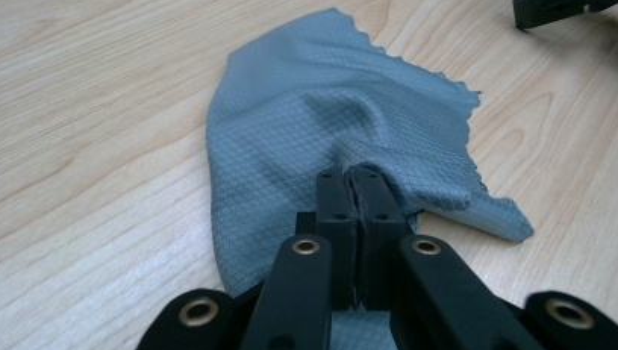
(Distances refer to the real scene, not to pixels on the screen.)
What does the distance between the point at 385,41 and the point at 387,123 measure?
116 mm

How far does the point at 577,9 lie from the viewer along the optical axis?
214mm

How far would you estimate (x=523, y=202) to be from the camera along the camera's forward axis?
157 mm

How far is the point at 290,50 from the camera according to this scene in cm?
17.7

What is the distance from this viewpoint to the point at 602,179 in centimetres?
17.4

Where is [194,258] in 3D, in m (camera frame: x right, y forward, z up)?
(-0.042, 0.122, -0.031)

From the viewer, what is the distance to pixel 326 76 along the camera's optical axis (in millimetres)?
162

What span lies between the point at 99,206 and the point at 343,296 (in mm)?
104

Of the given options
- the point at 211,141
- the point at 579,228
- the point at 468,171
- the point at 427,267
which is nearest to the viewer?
the point at 427,267

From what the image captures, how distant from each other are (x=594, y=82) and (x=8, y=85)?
345 mm

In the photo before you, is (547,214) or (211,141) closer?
(211,141)

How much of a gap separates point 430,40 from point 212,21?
143 millimetres

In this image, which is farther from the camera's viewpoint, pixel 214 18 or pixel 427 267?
pixel 214 18

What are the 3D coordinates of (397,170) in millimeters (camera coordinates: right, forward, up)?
(27, 101, 1)

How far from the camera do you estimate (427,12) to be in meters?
0.239

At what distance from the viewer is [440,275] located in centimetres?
6.2

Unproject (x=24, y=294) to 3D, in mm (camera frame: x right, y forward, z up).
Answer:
(-94, 109, -40)

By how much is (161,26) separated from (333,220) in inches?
6.96

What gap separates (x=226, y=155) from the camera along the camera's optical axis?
120 millimetres

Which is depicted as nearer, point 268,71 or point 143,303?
point 143,303

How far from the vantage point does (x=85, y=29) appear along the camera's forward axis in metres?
0.182

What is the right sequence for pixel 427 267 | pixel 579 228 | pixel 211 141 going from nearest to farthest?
pixel 427 267 → pixel 211 141 → pixel 579 228

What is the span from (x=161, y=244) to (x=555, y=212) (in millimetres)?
178
